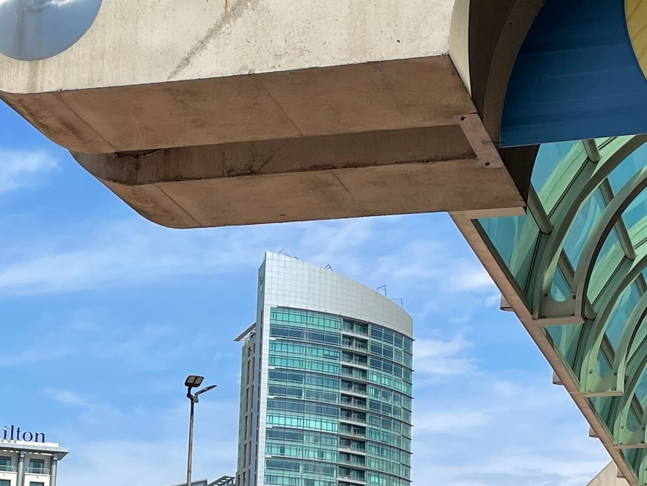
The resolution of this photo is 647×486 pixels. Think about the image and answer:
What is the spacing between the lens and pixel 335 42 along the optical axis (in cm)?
440

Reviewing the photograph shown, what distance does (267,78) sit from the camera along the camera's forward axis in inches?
175

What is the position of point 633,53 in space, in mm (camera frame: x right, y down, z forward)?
(1053, -642, 4845)

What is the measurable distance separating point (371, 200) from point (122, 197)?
97 cm

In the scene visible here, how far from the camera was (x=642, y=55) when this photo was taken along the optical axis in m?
4.81

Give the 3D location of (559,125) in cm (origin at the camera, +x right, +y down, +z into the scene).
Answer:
(82, -41, 492)

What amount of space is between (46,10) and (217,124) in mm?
702

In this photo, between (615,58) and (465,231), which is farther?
(465,231)

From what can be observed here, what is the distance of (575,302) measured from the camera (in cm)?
967

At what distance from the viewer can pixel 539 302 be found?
9.68 m

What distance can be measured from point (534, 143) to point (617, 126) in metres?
0.31

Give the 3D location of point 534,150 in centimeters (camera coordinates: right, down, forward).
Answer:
(86, -37, 573)

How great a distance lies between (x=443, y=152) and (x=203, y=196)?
981 millimetres

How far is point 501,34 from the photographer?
191 inches

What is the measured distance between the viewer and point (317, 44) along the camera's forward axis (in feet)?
14.5

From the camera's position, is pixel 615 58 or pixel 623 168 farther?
pixel 623 168

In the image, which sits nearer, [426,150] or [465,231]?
[426,150]

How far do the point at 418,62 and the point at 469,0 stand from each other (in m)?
0.33

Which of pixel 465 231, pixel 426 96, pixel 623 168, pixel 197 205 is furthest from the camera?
pixel 623 168

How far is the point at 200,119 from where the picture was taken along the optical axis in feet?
15.4

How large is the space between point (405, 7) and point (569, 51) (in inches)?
33.9

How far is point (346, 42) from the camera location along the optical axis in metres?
4.39

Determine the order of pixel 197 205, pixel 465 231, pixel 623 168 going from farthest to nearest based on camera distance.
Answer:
pixel 623 168 → pixel 465 231 → pixel 197 205
